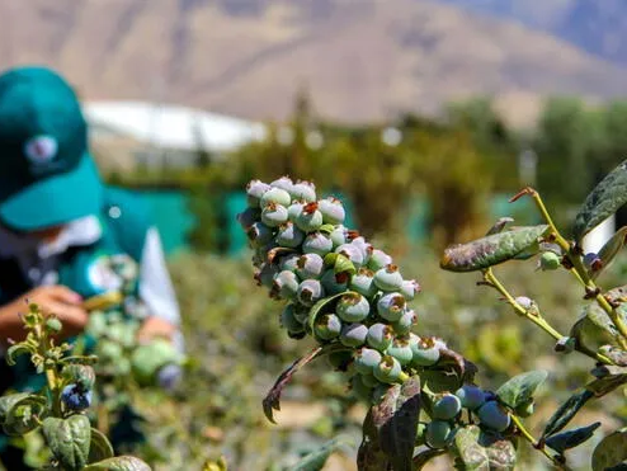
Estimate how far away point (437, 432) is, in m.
1.733
